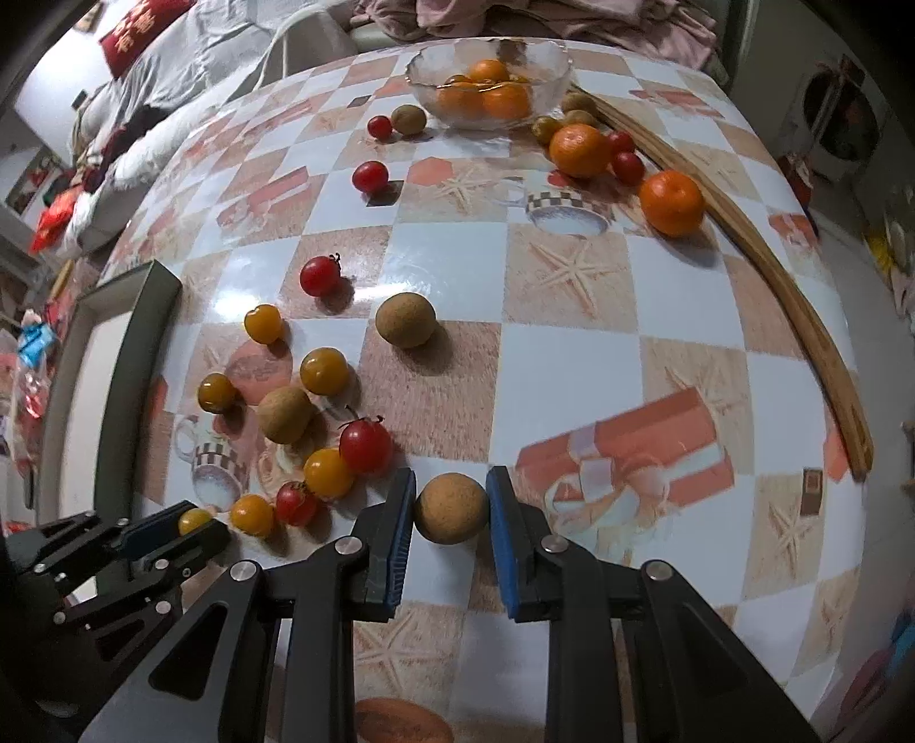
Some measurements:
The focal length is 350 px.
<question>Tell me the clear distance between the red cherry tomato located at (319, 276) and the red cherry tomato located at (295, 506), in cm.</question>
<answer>9.5</answer>
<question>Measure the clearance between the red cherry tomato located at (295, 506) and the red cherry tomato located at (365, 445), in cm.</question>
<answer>2.4</answer>
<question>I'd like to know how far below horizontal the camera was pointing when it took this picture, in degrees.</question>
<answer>69</answer>
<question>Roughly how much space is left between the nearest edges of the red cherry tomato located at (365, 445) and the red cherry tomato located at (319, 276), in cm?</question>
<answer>7.5</answer>
